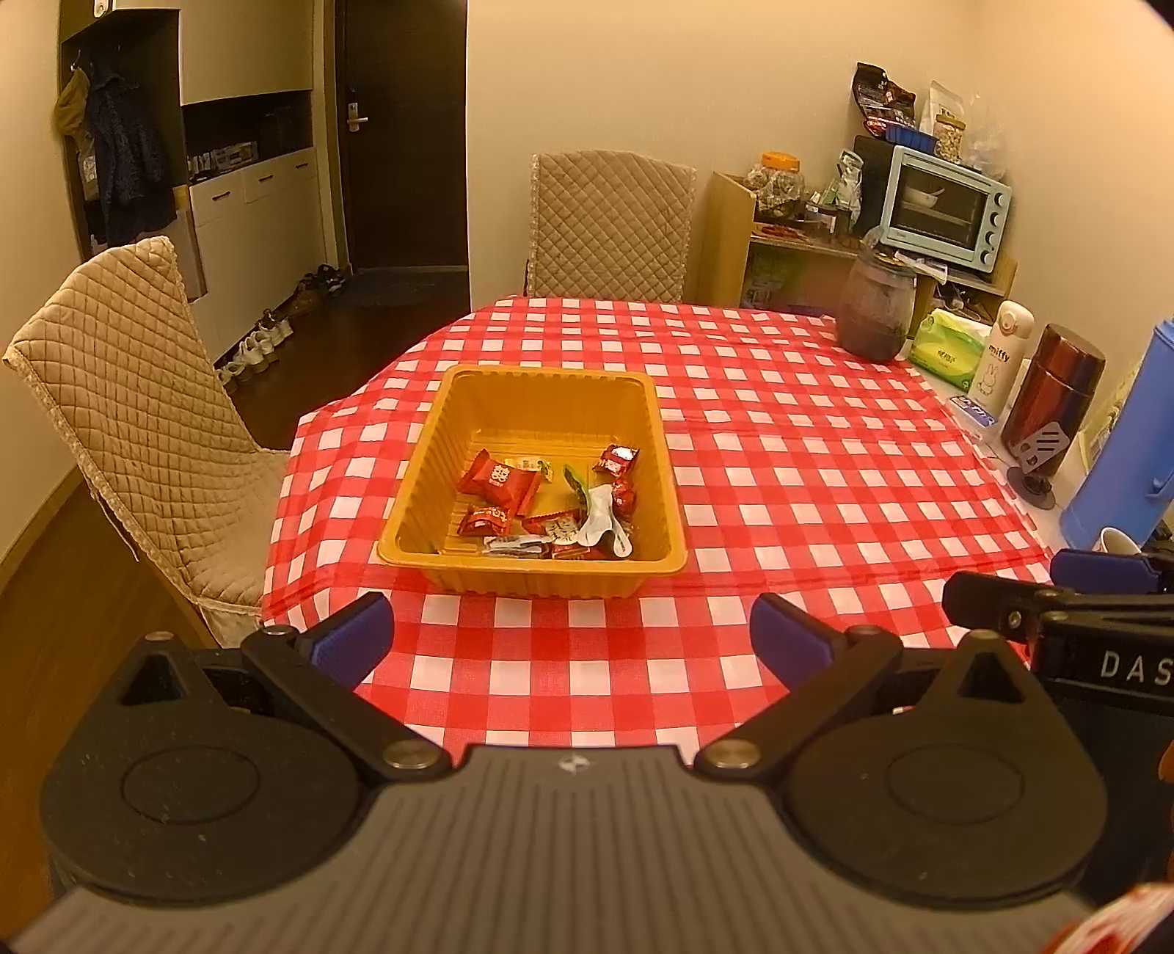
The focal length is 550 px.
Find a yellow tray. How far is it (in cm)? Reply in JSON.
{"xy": [552, 415], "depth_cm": 57.7}
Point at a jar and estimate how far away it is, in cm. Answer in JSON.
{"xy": [874, 316], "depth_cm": 74.6}
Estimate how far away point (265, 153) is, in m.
2.28
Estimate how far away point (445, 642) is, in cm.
37.7
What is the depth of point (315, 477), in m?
0.54
